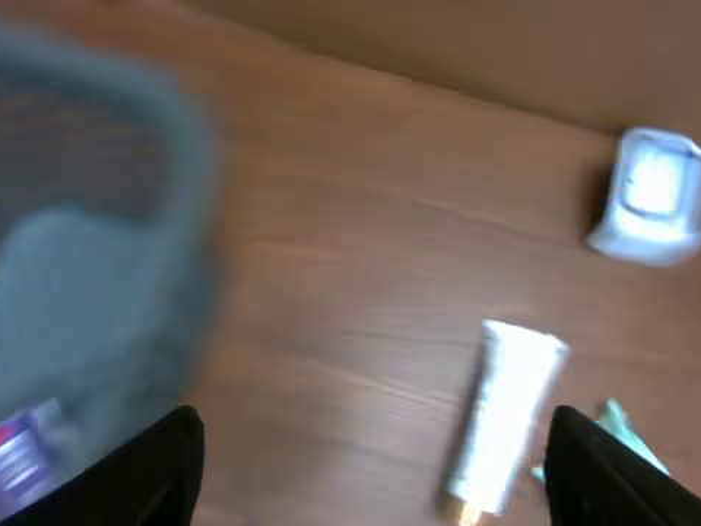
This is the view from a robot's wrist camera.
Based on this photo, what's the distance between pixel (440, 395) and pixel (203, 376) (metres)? Estimated: 0.250 metres.
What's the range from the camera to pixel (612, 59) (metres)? The depth is 0.511 metres.
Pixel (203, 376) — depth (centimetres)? 49.9 centimetres.
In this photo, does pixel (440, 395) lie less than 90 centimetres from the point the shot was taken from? Yes.
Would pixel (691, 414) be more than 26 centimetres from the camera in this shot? Yes.
